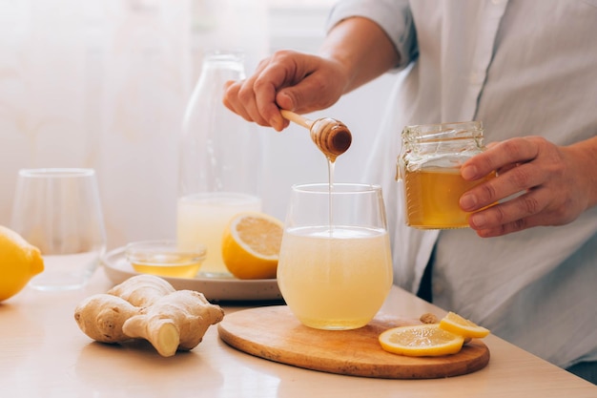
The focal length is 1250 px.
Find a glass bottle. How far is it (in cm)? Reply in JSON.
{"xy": [215, 163], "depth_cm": 130.2}
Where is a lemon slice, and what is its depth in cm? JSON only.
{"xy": [421, 341], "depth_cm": 92.9}
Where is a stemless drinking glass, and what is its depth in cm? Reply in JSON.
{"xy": [335, 254], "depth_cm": 96.2}
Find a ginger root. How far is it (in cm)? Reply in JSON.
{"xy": [149, 315], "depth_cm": 91.6}
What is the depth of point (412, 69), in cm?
137.5
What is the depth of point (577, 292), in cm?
117.8
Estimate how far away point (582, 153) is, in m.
1.066
